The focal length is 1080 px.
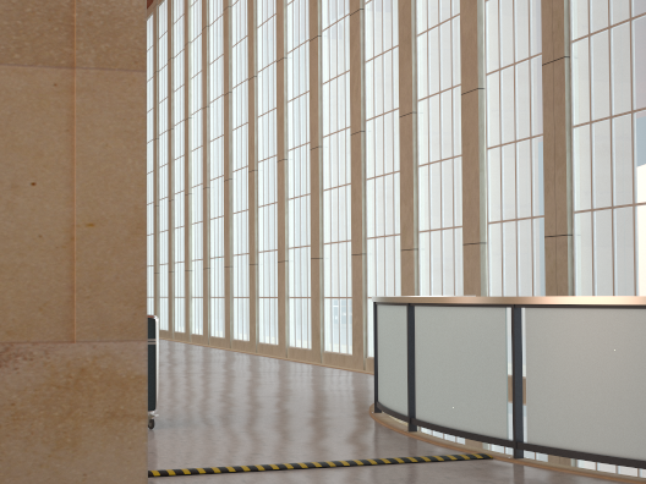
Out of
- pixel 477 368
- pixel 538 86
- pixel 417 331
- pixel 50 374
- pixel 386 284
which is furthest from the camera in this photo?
pixel 386 284

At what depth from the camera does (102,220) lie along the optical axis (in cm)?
807

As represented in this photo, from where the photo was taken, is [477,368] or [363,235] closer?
[477,368]

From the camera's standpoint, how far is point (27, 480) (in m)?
7.77

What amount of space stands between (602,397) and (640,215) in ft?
31.4

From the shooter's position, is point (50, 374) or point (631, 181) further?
point (631, 181)

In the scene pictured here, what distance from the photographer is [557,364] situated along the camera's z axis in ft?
37.3

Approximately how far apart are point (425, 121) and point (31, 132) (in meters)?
20.4

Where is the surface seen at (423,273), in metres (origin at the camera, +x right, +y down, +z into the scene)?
(2.53, 0.79, 27.62)

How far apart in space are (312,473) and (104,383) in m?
3.48

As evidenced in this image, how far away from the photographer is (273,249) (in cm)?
3846

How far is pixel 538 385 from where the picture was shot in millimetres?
11584

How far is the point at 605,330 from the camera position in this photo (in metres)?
10.9

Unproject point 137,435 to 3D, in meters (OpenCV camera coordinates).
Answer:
(-1.40, 1.47, 8.09)

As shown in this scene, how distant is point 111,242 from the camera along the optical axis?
8.09 m

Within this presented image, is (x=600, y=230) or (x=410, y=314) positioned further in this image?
(x=600, y=230)

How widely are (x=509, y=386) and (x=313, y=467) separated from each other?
13101 millimetres

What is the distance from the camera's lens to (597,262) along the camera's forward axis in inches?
825

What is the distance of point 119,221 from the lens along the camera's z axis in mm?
8119

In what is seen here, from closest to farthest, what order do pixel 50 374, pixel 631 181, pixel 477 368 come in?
pixel 50 374 → pixel 477 368 → pixel 631 181

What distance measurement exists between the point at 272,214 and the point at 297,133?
3704mm

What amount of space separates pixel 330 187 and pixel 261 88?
8.10 metres

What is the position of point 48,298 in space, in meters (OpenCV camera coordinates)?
(-2.04, 0.42, 7.92)
